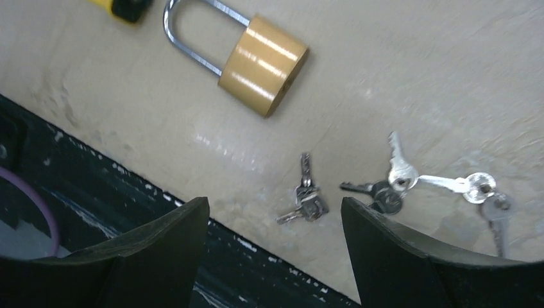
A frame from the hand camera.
Horizontal move in the image needed to bring the key at 403,176 to the brass padlock at 265,62: left.
Considering only the image's vertical axis, the way the key at 403,176 lies from the brass padlock at 265,62 is down.
